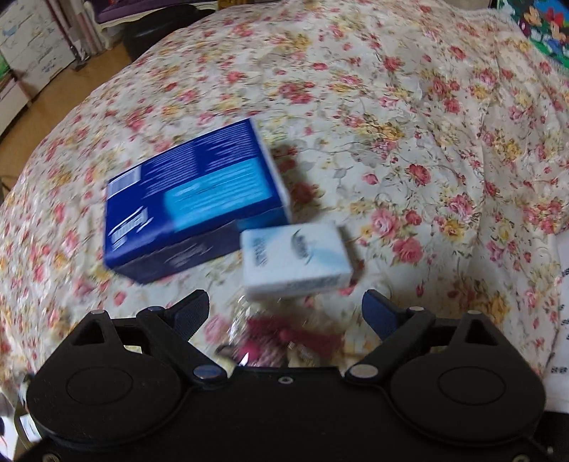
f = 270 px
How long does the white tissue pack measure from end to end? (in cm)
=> 7.2 cm
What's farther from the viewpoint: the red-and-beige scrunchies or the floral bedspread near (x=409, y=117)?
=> the floral bedspread
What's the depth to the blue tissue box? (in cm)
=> 18.2 cm
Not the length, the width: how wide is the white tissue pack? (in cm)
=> 5.1 cm
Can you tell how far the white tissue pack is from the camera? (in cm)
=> 17.4 cm
